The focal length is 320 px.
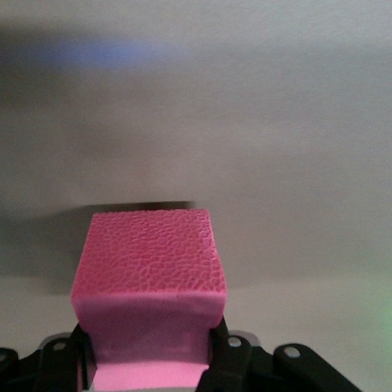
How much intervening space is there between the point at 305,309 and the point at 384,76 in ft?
0.560

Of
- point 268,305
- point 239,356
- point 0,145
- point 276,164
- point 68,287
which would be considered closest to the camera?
point 239,356

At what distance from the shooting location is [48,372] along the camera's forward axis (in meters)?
0.091

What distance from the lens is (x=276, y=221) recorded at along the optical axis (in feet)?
0.645

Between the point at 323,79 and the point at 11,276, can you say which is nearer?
the point at 323,79

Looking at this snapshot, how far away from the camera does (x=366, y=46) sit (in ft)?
0.486

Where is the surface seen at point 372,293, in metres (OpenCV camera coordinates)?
(0.133, 0.074, 0.247)

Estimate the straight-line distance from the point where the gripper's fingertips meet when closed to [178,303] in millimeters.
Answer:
58

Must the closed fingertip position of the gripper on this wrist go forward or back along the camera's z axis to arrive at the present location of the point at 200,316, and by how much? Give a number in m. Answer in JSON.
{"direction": "back", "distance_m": 0.047}

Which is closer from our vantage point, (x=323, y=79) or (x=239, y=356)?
(x=239, y=356)

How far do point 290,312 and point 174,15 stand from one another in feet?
0.712

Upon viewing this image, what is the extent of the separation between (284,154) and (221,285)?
0.291ft

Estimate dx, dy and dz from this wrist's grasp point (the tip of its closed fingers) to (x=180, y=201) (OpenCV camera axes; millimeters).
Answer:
(13, -57, 17)

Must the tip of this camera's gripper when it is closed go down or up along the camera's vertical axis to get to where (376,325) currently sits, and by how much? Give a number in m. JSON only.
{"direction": "down", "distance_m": 0.048}

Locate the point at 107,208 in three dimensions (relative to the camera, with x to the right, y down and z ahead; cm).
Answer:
(-5.0, 0.7, 17.6)

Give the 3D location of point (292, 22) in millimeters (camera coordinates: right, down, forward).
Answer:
(42, -75, 138)

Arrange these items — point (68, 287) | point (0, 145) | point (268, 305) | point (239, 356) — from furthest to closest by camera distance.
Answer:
point (268, 305) > point (68, 287) > point (0, 145) > point (239, 356)

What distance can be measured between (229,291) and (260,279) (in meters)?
0.024

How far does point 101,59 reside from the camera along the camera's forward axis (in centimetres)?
13.6

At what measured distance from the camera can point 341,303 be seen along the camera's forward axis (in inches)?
9.78

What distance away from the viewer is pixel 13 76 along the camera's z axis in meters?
0.134

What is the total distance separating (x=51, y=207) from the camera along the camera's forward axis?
6.72 inches

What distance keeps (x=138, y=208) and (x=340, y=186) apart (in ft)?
0.388

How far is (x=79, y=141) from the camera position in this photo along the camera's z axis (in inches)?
6.06

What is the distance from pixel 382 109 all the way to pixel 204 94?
9.3cm

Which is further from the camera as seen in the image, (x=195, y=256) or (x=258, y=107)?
(x=258, y=107)

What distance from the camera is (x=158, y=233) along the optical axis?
138 mm
